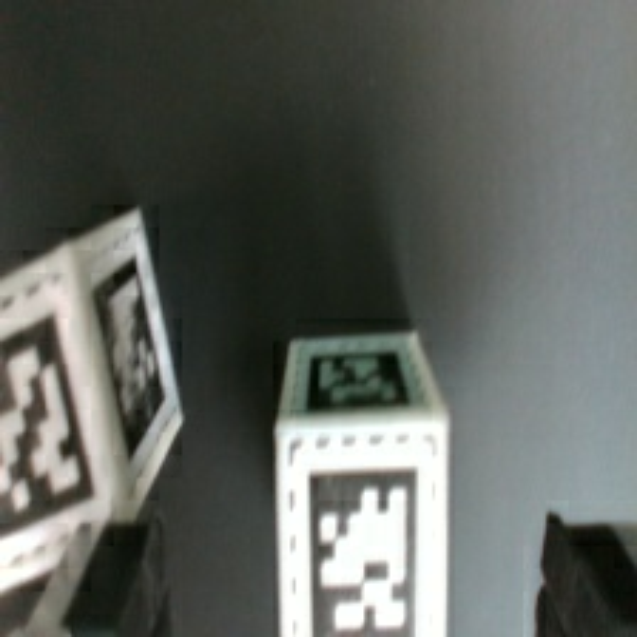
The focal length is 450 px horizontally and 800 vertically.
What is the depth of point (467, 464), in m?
0.112
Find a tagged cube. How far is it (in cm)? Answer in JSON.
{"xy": [362, 422], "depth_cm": 8.0}
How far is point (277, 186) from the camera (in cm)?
10.3
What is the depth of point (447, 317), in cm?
10.7
